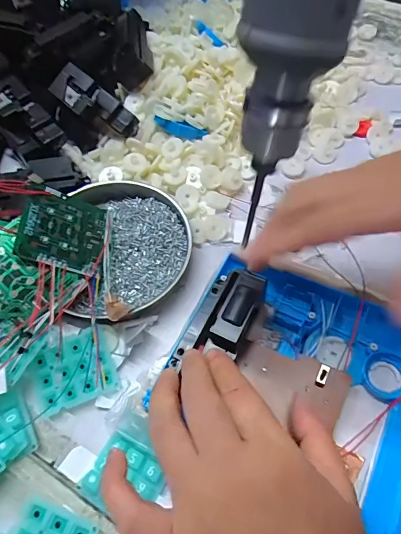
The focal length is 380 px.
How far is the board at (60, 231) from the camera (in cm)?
31.2
